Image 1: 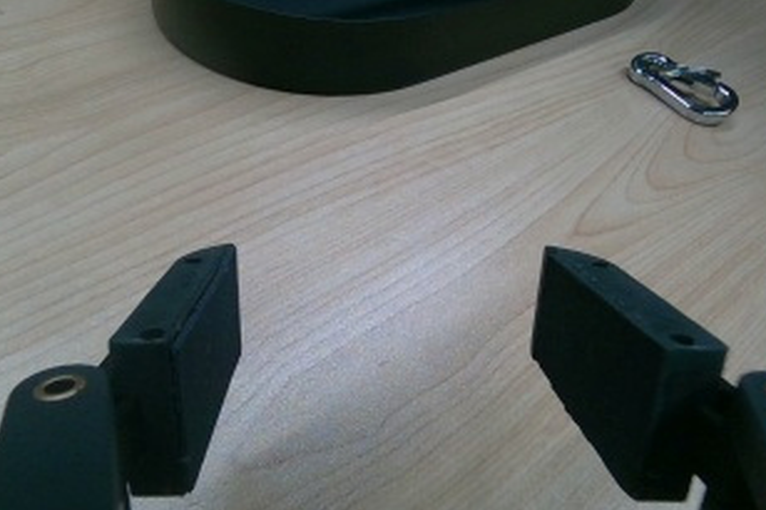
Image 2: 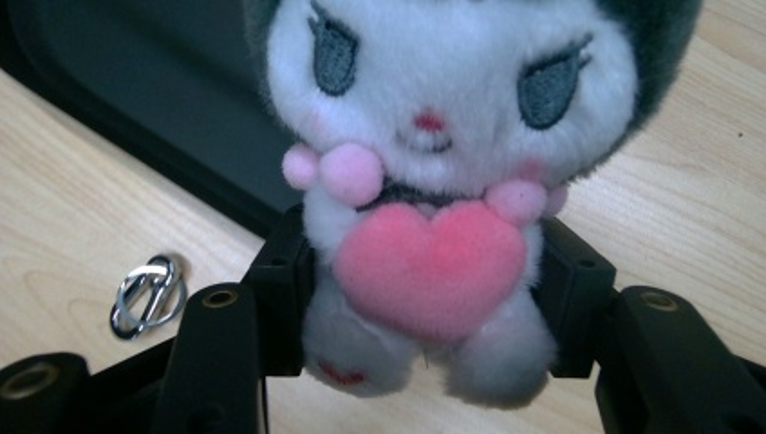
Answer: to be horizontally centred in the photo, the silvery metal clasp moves right.
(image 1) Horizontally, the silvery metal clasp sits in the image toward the right.
